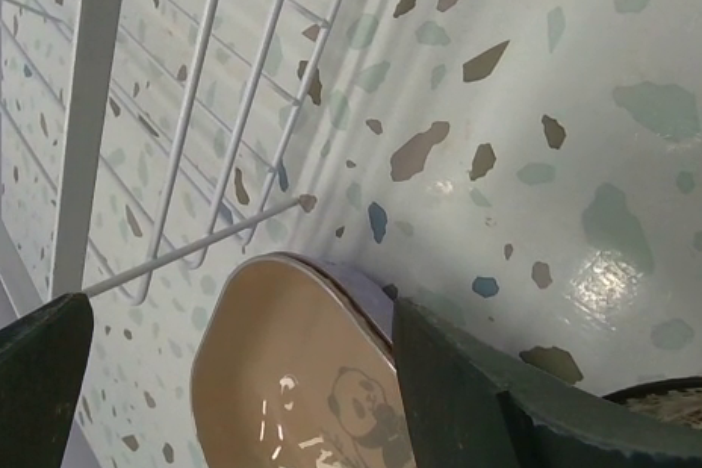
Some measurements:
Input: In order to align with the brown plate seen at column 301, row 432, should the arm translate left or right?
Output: Right.
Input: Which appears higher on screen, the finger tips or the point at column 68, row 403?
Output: The finger tips.
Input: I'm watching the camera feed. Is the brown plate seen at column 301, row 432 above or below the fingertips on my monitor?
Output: Below.
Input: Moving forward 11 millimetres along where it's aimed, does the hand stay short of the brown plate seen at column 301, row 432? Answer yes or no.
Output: Yes.
